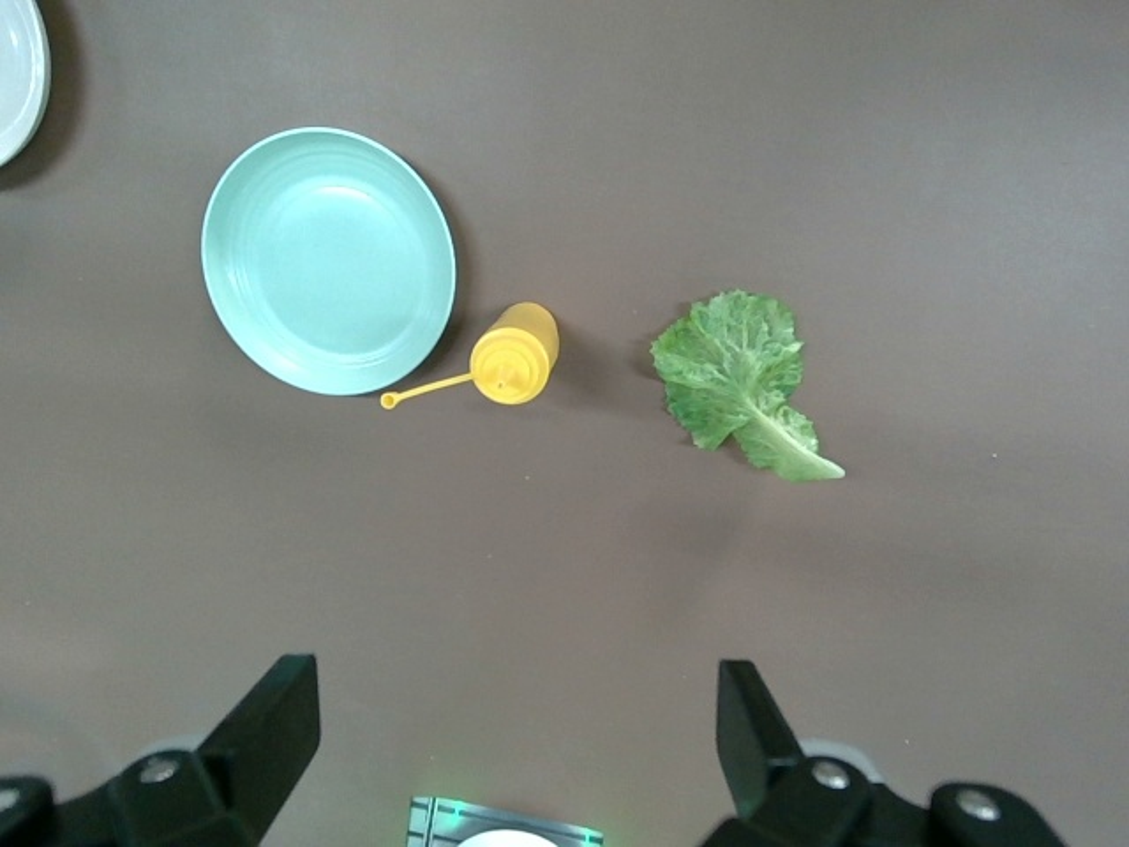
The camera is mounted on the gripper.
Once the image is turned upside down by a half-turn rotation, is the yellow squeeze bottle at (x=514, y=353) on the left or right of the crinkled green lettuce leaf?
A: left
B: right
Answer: B
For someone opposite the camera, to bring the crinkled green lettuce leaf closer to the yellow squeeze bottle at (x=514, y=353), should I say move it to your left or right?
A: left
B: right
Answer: B
